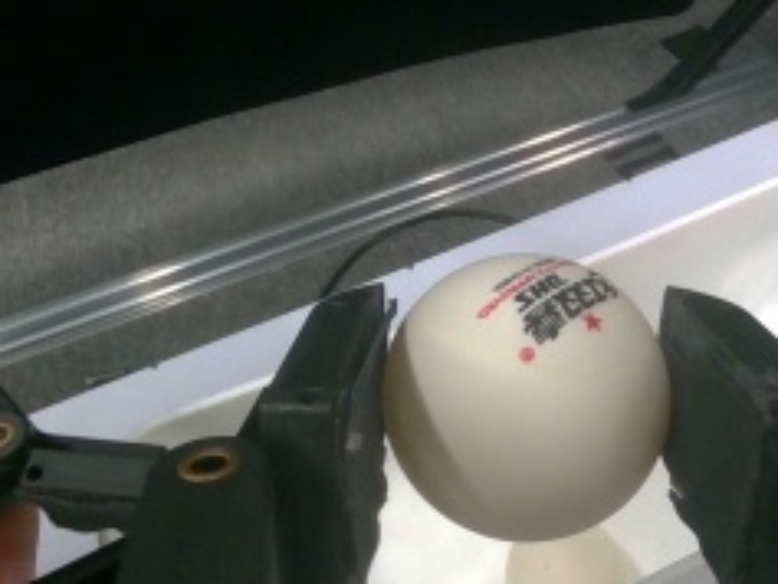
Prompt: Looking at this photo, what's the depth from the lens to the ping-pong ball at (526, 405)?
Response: Approx. 3.3 inches.

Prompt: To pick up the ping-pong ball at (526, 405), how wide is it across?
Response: Approx. 1.4 inches.

